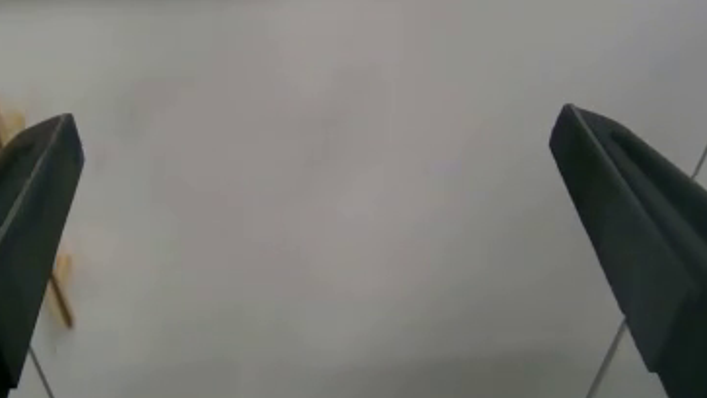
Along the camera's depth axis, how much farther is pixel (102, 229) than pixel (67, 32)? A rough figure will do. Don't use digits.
seventy-five millimetres
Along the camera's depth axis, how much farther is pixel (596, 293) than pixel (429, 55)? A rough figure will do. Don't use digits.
one hundred fifty millimetres
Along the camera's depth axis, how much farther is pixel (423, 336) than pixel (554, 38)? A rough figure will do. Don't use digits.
one hundred forty-two millimetres
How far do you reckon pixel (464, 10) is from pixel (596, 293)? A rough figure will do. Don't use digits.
two hundred thirty-eight millimetres
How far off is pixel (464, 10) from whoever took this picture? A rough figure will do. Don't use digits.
two hundred sixty-seven millimetres
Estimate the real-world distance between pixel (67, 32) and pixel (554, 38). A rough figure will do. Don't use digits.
two hundred six millimetres
